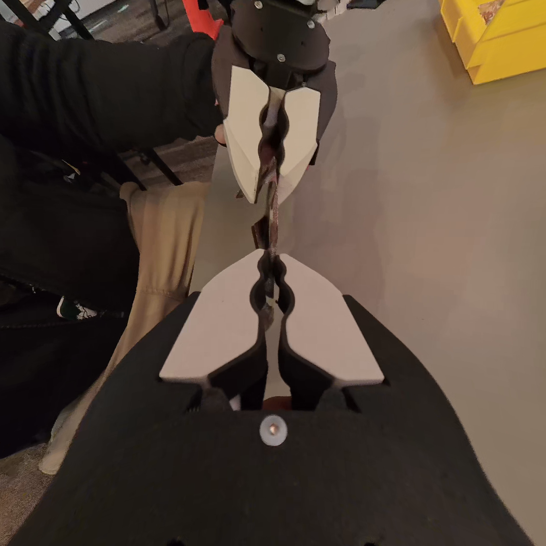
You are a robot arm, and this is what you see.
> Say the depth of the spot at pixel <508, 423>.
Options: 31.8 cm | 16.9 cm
16.9 cm
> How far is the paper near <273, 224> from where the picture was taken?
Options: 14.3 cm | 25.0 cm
14.3 cm
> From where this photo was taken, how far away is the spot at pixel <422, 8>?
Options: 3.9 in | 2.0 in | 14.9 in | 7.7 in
14.9 in
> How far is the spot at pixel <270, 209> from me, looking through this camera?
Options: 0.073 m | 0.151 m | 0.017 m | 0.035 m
0.151 m
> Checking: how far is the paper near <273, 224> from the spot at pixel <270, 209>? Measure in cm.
1.5 cm
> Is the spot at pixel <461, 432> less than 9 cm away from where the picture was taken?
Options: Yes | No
Yes
